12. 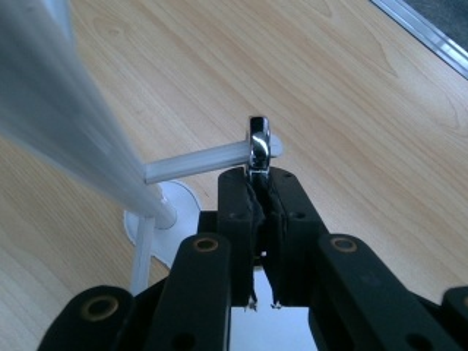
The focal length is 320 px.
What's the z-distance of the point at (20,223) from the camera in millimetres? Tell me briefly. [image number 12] Roughly 242 mm from the viewpoint.
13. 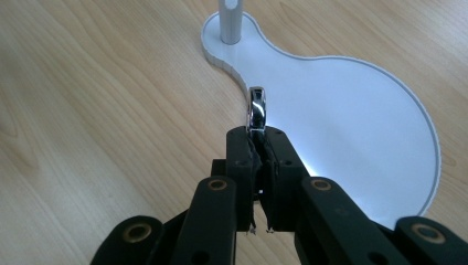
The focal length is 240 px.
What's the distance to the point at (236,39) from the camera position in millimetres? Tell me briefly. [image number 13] About 229 mm from the camera.
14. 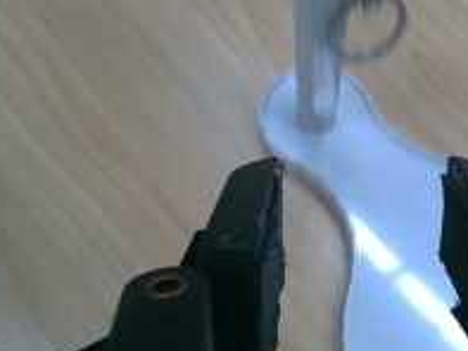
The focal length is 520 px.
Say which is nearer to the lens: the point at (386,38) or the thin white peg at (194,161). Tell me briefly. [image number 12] The thin white peg at (194,161), it seems.
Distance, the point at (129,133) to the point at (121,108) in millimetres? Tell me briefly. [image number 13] Best guess: 26 mm.
